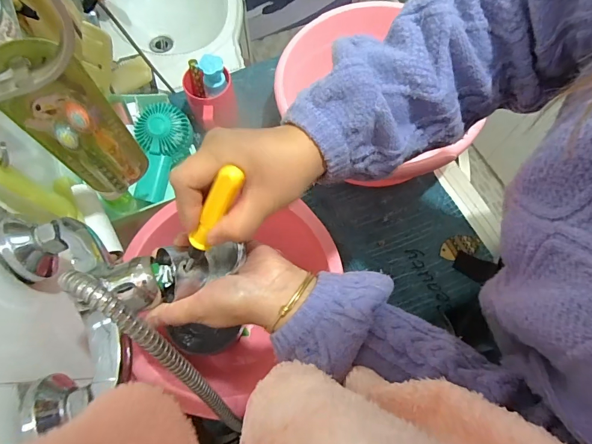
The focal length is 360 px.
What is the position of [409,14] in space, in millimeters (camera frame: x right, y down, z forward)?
(86, -158, 271)

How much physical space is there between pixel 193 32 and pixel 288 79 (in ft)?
1.758

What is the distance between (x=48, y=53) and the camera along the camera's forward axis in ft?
0.845

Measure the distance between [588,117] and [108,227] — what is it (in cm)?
45.4

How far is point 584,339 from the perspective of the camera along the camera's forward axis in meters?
0.167

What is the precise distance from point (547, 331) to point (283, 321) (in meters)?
0.165

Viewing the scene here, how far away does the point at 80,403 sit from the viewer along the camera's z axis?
0.825ft

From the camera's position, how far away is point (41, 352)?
0.934 ft

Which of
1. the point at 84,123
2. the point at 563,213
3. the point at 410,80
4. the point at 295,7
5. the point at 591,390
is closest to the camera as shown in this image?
the point at 591,390

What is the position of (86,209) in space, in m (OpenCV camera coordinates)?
(-0.255, -0.016, 0.436)

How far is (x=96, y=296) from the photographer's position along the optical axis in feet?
0.734

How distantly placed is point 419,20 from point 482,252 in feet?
1.411

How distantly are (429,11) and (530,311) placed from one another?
216 mm

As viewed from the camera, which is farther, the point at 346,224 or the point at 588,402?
the point at 346,224

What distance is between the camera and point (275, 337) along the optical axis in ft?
0.894

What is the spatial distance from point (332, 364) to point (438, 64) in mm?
230

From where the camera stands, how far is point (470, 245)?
588 mm

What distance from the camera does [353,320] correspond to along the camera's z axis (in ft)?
0.827

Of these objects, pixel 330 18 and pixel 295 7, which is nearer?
pixel 330 18

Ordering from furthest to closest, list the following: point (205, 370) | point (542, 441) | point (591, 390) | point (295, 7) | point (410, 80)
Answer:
point (295, 7), point (205, 370), point (410, 80), point (591, 390), point (542, 441)

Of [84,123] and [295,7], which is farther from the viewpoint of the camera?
[295,7]

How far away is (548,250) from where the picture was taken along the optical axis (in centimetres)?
21.1

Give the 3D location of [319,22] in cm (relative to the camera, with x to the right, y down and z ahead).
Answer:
(4.0, -33.6, 60.2)
